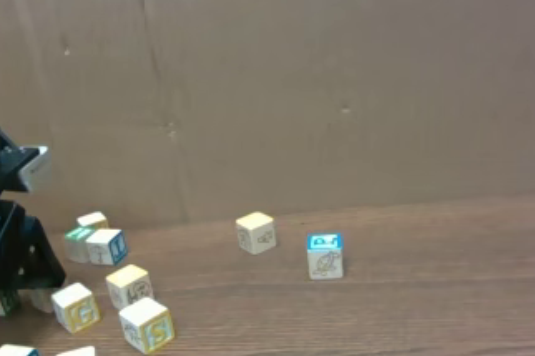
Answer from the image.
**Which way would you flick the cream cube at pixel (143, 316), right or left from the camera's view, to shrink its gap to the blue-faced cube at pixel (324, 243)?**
right

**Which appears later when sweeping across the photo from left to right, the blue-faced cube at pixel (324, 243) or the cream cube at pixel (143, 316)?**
the blue-faced cube

